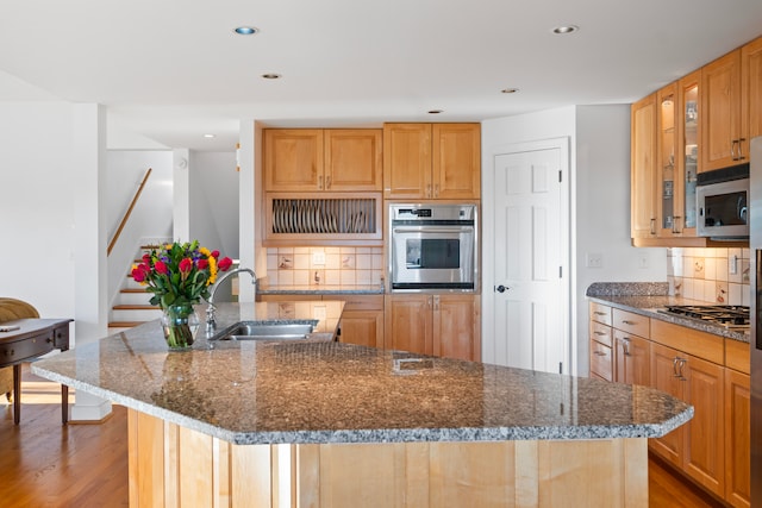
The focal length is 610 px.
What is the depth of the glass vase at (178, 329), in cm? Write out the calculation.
Edges: (180, 304), (180, 349)
Actual size ≈ 17.2 cm
Size in the image = 349 - 304 = 45 px
Depth = focal length * actual size / size in the image = 610 * 17.2 / 45 = 233.2 cm
